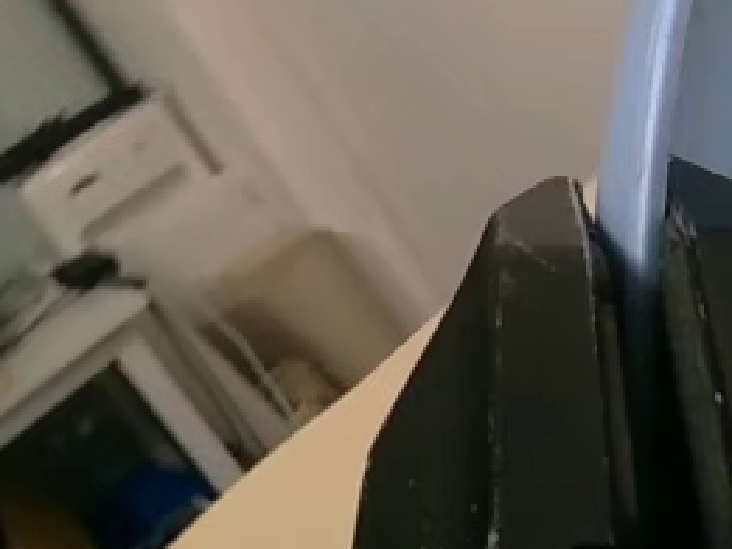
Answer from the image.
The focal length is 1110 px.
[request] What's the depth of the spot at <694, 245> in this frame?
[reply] 2.9 inches
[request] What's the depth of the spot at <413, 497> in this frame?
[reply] 2.6 inches
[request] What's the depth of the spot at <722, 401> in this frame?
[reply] 2.6 inches
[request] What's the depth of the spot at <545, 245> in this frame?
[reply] 3.0 inches
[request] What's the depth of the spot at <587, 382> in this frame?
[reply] 2.6 inches
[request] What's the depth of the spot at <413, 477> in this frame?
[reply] 2.6 inches
